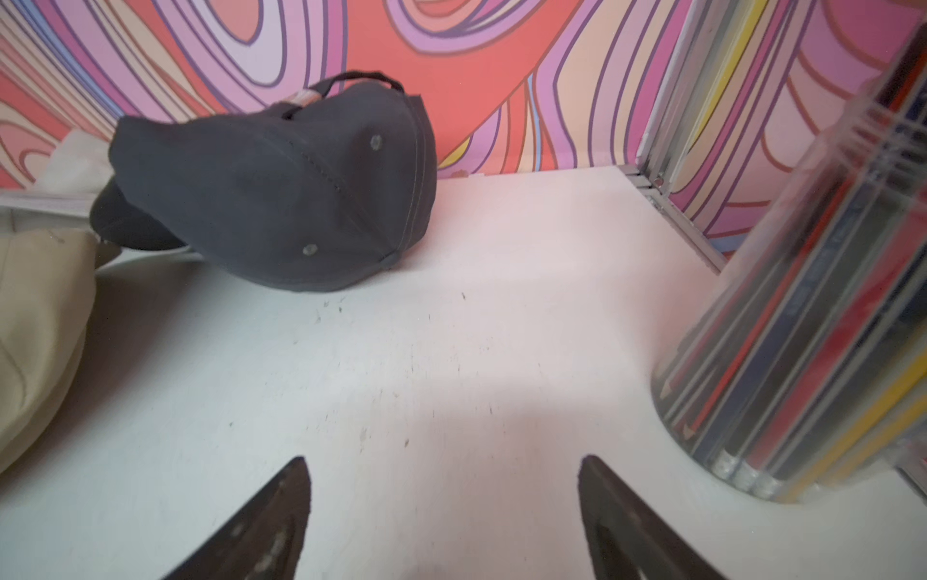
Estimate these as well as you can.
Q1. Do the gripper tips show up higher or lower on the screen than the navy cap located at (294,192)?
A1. Lower

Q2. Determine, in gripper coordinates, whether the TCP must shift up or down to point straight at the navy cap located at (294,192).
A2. Up

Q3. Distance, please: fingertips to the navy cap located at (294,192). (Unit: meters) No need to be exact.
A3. Around 0.15 meters

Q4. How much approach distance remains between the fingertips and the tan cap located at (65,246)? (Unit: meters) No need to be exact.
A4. Around 0.10 meters

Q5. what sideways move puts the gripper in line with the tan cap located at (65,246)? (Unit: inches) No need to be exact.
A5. 8 inches to the left

